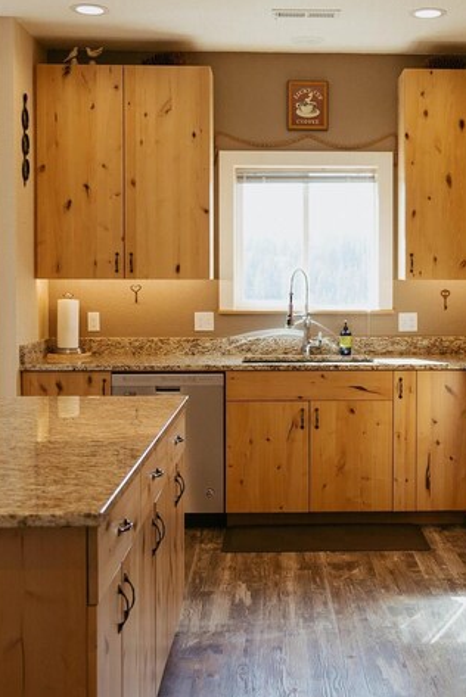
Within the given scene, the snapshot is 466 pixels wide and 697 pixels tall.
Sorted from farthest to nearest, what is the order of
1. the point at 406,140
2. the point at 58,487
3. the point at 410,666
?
1. the point at 406,140
2. the point at 410,666
3. the point at 58,487

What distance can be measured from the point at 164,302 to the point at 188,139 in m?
0.99

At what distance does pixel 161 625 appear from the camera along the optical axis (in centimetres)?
268

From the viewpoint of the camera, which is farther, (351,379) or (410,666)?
(351,379)

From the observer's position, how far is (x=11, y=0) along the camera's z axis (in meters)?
4.23

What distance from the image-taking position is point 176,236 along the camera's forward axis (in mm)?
4862

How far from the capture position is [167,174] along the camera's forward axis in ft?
15.9

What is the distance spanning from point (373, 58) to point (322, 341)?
1728 mm

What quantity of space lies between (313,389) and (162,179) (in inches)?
57.1

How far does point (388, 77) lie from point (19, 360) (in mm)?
2670

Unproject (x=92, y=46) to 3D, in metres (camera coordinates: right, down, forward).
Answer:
(-0.81, -1.76, 5.04)

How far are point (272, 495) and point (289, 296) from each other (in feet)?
3.95

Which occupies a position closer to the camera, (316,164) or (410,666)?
(410,666)

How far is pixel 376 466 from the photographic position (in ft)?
15.1

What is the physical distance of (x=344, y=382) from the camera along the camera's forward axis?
455cm

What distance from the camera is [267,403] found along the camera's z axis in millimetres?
4587

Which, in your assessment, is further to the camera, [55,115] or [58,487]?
[55,115]

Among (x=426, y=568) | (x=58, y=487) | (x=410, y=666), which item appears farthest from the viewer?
(x=426, y=568)

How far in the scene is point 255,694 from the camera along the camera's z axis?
2821 millimetres

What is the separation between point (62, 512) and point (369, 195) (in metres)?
3.83

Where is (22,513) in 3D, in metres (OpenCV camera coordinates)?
(-0.38, 0.30, 1.67)

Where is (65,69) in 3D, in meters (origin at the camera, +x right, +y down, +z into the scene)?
(-0.92, -1.55, 4.83)

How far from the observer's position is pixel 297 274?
5142mm
